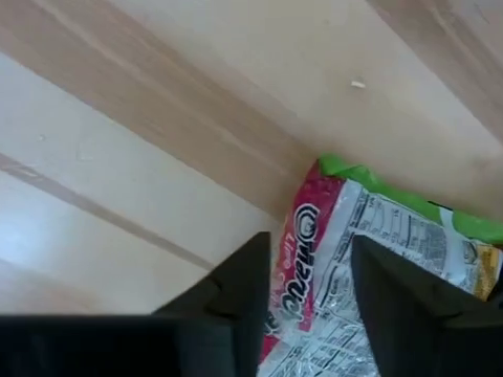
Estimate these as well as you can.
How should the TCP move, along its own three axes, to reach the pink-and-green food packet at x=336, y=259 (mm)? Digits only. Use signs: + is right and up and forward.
[+10, -14, +16]
